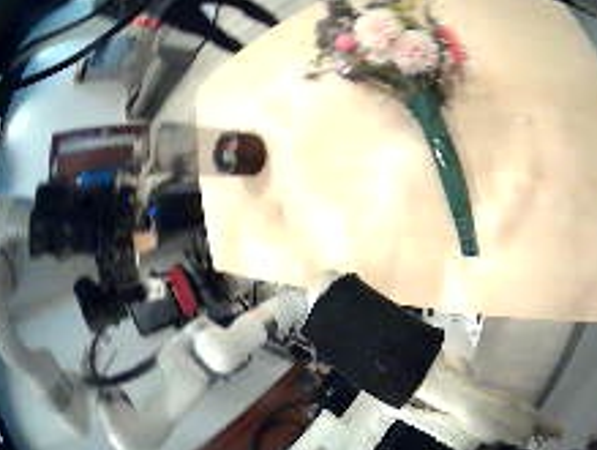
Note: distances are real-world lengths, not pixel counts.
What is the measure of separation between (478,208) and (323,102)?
0.370 m

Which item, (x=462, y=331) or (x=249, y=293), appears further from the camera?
(x=249, y=293)

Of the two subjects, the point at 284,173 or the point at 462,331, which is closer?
the point at 462,331

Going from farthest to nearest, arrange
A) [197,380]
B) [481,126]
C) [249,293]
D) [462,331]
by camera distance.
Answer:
1. [249,293]
2. [197,380]
3. [462,331]
4. [481,126]

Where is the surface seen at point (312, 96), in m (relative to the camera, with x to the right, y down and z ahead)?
(0.023, -0.290, 0.430)

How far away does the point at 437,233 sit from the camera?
1.018 ft

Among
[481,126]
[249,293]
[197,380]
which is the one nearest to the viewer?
[481,126]

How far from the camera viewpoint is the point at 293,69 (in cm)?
44.9

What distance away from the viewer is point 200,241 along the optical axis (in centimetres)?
242.2

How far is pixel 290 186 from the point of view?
50.4 cm

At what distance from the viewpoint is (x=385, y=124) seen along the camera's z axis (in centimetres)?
34.3

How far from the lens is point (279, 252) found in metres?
0.563

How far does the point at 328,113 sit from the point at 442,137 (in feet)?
0.798

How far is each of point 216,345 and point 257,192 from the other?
1.315ft

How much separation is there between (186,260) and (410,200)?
279.9cm

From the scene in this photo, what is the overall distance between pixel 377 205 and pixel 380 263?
0.115 meters

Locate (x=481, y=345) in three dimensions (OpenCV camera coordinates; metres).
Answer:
(1.024, 0.657, 0.749)

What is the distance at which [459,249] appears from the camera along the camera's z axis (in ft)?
0.944

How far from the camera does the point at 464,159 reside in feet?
0.874

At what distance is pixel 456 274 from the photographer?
0.293 m

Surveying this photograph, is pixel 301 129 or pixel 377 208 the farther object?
pixel 301 129

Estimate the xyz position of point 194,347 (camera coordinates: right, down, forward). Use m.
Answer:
(-0.268, 0.291, 0.432)
